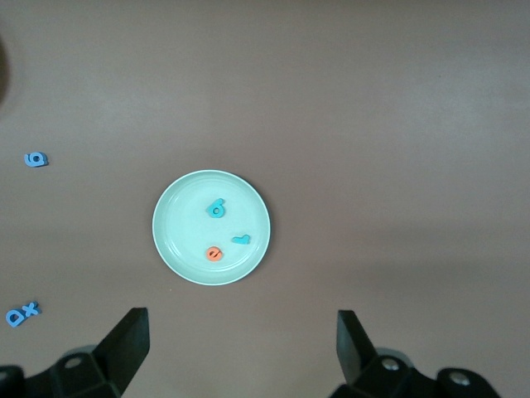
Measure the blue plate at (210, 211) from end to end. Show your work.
Actual size ≈ 19.9 cm
Edges: (152, 227), (270, 227)
Size in pixels = 270 − 152 = 118 px
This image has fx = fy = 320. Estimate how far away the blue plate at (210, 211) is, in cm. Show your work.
Distance from the camera = focal length × actual size / size in pixels = 320 × 19.9 / 118 = 54.0 cm
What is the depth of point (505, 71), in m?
0.51
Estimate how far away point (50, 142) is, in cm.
54.9
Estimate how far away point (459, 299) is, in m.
0.57
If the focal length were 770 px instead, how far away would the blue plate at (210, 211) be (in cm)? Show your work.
Distance from the camera = focal length × actual size / size in pixels = 770 × 19.9 / 118 = 129.9 cm
